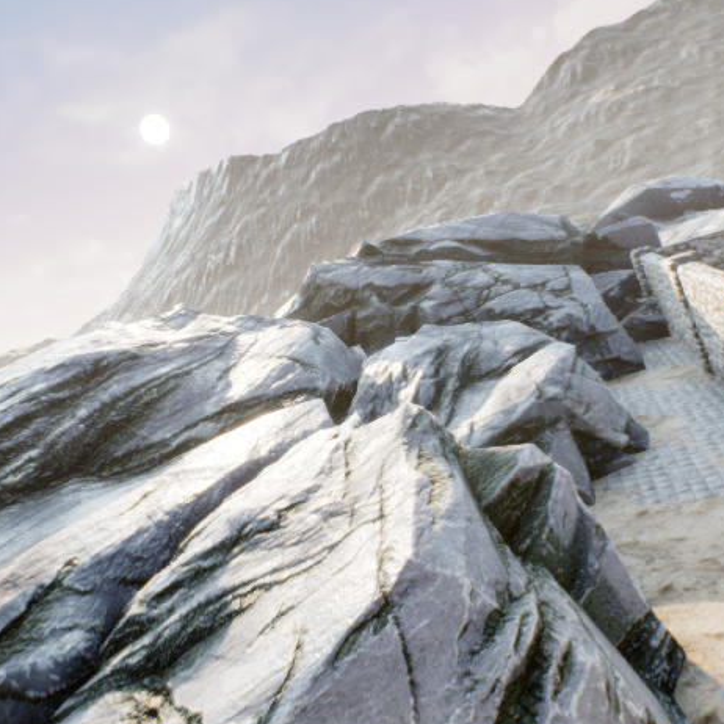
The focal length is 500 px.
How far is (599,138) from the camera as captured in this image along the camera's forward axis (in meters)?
71.2

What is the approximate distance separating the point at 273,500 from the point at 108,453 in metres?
7.02

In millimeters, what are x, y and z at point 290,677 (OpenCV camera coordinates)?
(-537, 2251, 3813)

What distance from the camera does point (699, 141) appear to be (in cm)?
5806

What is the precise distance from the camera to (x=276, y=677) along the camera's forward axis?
3.92 metres

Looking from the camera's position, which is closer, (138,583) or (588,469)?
(138,583)

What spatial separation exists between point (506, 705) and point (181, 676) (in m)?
3.07

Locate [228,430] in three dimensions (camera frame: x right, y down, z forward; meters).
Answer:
(-3.09, 1.51, 11.37)

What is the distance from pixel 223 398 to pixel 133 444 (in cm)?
225

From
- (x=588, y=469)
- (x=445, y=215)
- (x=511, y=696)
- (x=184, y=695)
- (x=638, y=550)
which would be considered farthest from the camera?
(x=445, y=215)

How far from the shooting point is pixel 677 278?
1368 centimetres

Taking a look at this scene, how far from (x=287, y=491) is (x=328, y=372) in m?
6.62

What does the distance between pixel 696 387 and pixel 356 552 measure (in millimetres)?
12387

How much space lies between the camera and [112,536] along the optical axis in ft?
23.9

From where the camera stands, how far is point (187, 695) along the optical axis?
14.8 feet

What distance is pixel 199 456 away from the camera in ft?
32.0

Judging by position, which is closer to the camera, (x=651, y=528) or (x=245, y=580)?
(x=245, y=580)

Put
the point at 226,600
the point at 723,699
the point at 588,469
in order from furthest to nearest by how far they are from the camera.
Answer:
the point at 588,469 → the point at 723,699 → the point at 226,600

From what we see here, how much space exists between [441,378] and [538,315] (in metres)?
6.09

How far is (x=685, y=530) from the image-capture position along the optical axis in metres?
8.44

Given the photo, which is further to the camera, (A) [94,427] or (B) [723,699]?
(A) [94,427]

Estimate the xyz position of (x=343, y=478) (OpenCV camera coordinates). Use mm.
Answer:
(-243, 1349, 6075)

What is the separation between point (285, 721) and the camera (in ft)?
11.5
